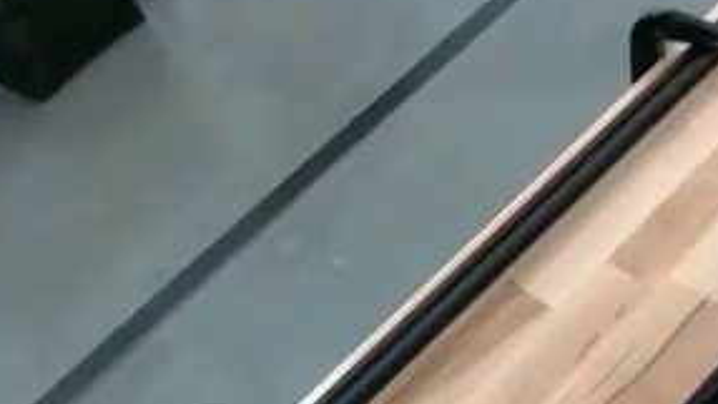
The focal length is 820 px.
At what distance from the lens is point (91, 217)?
2.24 meters

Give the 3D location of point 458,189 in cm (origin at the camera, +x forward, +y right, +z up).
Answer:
(183.5, 22.3, 2.4)

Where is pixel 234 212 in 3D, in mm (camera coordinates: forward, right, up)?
(2052, -309, -30)

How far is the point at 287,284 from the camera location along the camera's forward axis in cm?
183.0

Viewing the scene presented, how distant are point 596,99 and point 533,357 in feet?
4.66

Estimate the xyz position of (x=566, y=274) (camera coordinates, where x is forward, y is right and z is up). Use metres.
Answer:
(0.587, 0.151, -0.054)

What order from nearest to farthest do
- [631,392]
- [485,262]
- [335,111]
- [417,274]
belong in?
[631,392] < [485,262] < [417,274] < [335,111]

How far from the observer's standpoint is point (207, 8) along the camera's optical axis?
8.887 ft

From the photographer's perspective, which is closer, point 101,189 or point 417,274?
point 417,274

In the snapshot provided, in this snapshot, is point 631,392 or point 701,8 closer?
point 631,392

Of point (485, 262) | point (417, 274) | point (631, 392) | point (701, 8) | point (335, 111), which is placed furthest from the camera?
point (335, 111)

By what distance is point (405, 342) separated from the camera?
581mm

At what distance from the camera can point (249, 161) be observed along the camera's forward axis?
2.15 metres

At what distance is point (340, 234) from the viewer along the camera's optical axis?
1873mm

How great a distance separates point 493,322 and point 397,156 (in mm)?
1406

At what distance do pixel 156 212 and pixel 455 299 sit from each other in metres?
1.67

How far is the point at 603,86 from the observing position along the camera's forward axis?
6.171ft

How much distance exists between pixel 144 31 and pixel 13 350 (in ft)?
3.92

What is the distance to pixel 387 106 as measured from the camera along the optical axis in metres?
2.10

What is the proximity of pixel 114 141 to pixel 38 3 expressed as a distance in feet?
1.66

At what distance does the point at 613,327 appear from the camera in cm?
54.7

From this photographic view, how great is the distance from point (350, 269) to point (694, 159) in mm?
1221

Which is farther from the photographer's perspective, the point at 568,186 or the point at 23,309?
the point at 23,309
